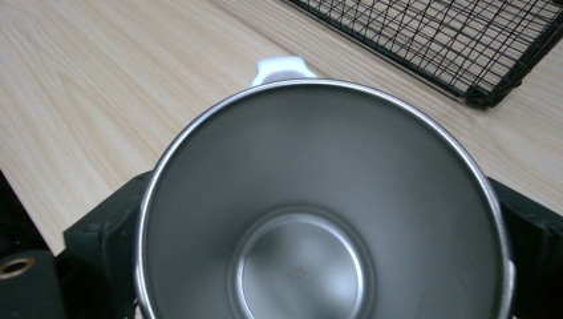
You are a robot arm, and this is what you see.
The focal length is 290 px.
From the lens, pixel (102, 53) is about 249mm away.
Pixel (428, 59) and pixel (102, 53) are 276mm apart.
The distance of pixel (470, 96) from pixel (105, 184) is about 262mm.
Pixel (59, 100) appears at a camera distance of 222mm.
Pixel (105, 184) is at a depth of 186mm.
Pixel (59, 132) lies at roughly 207mm from the camera.
